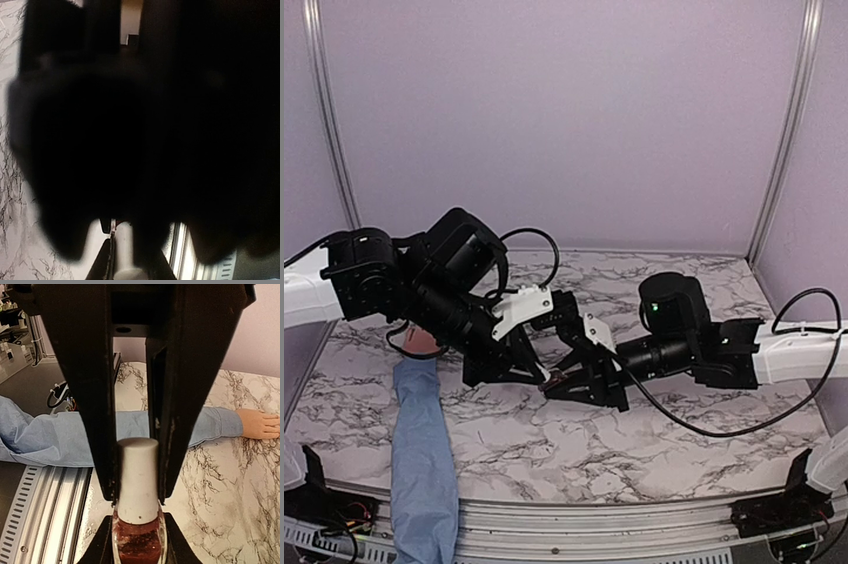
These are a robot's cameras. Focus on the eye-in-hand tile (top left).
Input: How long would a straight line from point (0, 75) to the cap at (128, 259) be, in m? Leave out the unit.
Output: 0.483
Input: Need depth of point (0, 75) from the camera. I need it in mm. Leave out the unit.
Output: 368
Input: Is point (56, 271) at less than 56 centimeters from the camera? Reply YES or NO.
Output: YES
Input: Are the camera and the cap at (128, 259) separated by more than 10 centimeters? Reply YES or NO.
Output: NO
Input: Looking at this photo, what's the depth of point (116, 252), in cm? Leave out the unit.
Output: 7.8
